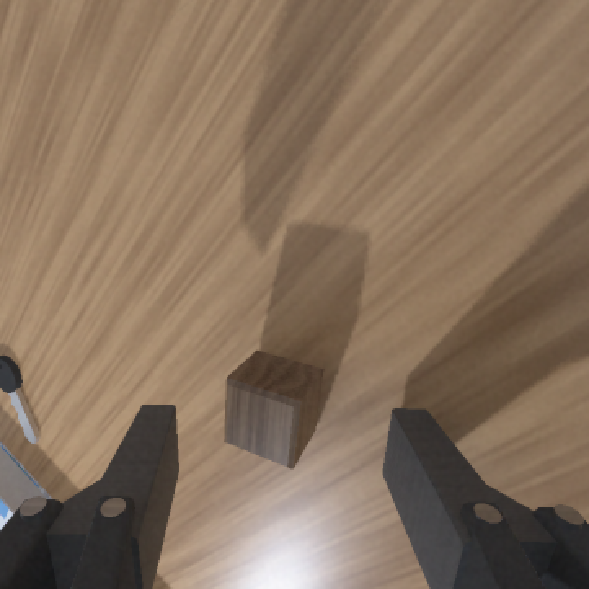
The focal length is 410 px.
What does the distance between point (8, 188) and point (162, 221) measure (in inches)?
3.07

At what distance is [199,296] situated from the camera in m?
0.136

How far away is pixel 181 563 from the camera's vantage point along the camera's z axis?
18.1 cm

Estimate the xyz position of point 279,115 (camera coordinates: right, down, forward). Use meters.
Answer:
(-0.005, -0.048, 0.110)

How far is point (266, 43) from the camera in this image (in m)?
0.106

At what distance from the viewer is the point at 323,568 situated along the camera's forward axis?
15.0 centimetres

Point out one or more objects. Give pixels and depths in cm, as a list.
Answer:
- key [13, 385]: 18.7 cm
- block [273, 407]: 11.0 cm

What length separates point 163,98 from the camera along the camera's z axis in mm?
120

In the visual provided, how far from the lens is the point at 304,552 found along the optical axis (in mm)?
151

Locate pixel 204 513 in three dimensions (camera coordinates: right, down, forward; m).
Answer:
(-0.039, 0.090, 0.166)

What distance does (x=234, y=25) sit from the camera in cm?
10.8

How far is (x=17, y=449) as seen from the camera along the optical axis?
0.687 feet
